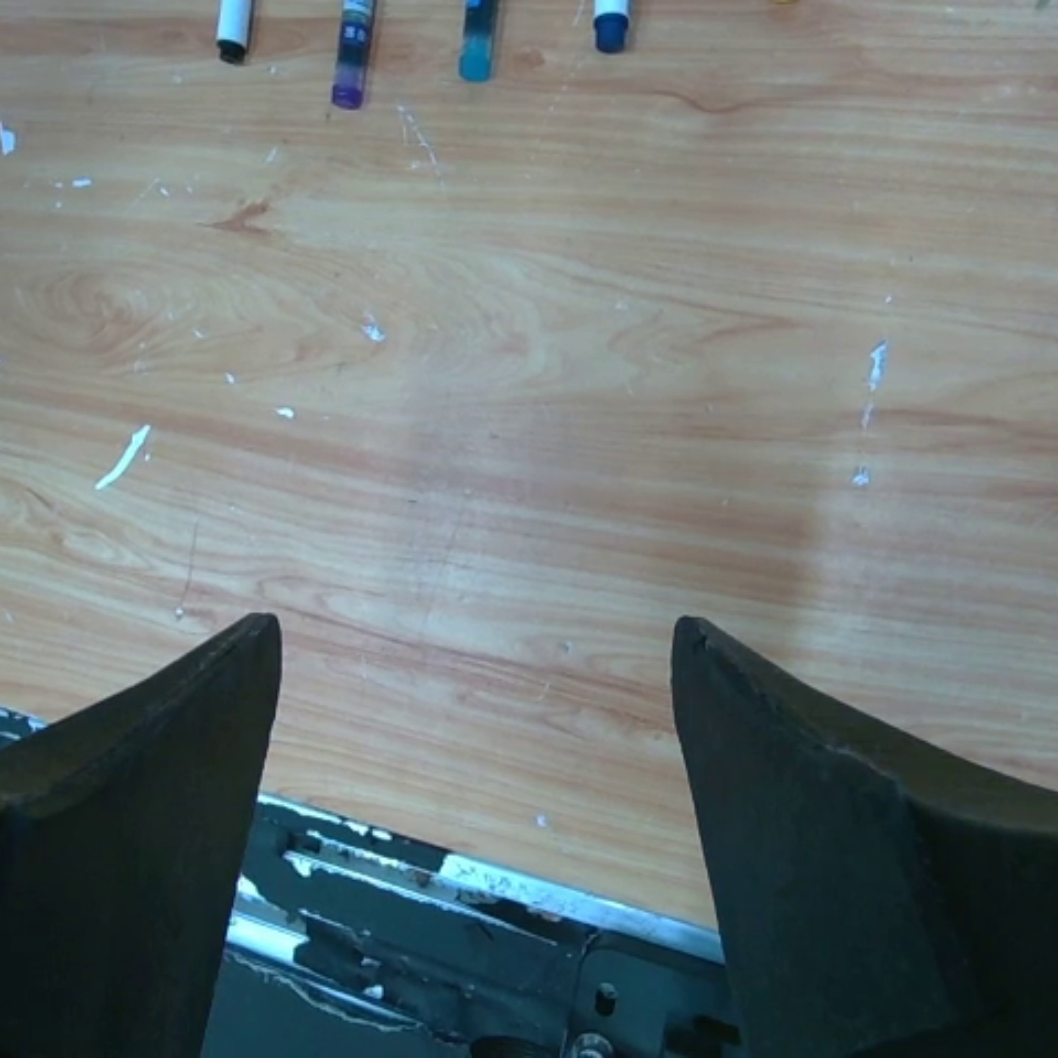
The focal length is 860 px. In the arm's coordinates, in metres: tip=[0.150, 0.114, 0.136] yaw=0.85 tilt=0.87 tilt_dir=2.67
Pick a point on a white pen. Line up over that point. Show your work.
White pen: at (234, 34)
Spot straight below the gripper: (577, 571)
Gap right in the image ≈ -0.119 m
Gap up in the image ≈ 0.183 m
Image right, in the arm's axes = (cos(yaw), sin(yaw)) = (cos(0.85), sin(0.85)) = (0.660, 0.751)
Image up, in the arm's axes = (-sin(yaw), cos(yaw)) = (-0.751, 0.660)
Move = gap right * image right + gap up * image up = -0.119 * (0.660, 0.751) + 0.183 * (-0.751, 0.660) = (-0.216, 0.031) m
Goal = tip + move = (0.150, 0.114) + (-0.216, 0.031) = (-0.066, 0.145) m
Length of the move = sqrt((-0.216)^2 + 0.031^2) = 0.218 m
Lined up before the move (within 0.02 m)? 0.218 >= 0.02, so no
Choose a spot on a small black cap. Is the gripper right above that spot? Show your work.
Small black cap: at (616, 31)
Spot straight below the gripper: (577, 571)
Gap right in the image ≈ 0.013 m
Gap up in the image ≈ 0.164 m
Image right, in the arm's axes = (cos(yaw), sin(yaw)) = (cos(0.85), sin(0.85)) = (0.660, 0.751)
Image up, in the arm's axes = (-sin(yaw), cos(yaw)) = (-0.751, 0.660)
Move = gap right * image right + gap up * image up = 0.013 * (0.660, 0.751) + 0.164 * (-0.751, 0.660) = (-0.115, 0.118) m
Goal = tip + move = (0.150, 0.114) + (-0.115, 0.118) = (0.035, 0.232) m
Length of the move = sqrt((-0.115)^2 + 0.118^2) = 0.165 m
Lined up (within 0.02 m)? 0.165 >= 0.02, so no
